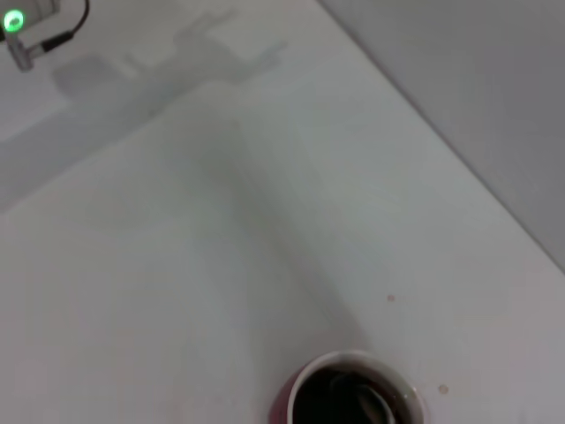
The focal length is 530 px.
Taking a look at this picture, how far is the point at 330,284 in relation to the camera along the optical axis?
1.409 feet

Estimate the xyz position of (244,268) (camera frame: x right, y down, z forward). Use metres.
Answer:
(-0.035, 0.044, 0.428)

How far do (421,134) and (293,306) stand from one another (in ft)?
0.741

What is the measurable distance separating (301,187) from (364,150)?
7.7cm

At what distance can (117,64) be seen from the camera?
529 mm

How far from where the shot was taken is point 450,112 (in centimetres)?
49.7

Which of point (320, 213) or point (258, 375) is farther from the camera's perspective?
point (320, 213)

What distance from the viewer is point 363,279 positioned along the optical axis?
43.5cm

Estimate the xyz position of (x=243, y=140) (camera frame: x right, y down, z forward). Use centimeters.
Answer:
(-4.2, -6.7, 49.7)

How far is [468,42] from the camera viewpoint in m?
0.442

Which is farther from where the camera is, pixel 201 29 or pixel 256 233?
pixel 201 29

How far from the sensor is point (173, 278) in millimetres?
416

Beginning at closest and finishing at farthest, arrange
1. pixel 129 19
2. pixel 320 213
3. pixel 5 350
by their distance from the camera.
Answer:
pixel 5 350 → pixel 320 213 → pixel 129 19

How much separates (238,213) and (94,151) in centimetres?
13.9

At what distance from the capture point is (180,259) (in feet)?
1.396

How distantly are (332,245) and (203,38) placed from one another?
0.886 ft

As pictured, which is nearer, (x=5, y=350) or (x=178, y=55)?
(x=5, y=350)

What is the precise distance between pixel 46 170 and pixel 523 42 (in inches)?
15.37

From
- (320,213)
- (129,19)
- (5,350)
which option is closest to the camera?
(5,350)

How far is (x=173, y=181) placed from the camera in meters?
0.464

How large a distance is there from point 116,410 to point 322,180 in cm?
24.9

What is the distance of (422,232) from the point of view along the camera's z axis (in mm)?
466

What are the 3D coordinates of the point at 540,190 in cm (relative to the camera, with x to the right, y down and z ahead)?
(20.7, -1.9, 44.3)
